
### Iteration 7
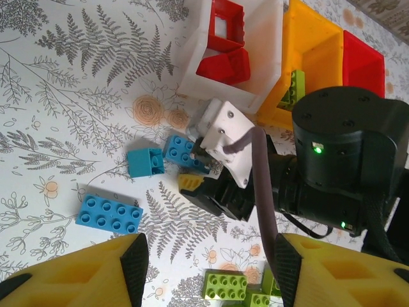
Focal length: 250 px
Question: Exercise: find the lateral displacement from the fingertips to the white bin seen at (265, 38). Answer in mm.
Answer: 78 mm right.


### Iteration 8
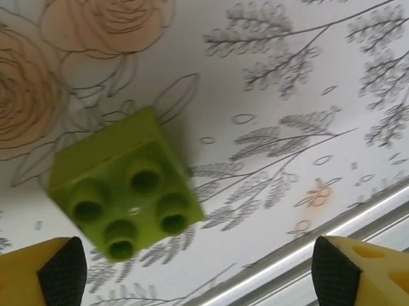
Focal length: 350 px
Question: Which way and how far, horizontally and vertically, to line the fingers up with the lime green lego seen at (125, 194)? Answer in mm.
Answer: 20 mm left, 15 mm up.

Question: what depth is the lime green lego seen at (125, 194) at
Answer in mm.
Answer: Approximately 92 mm.

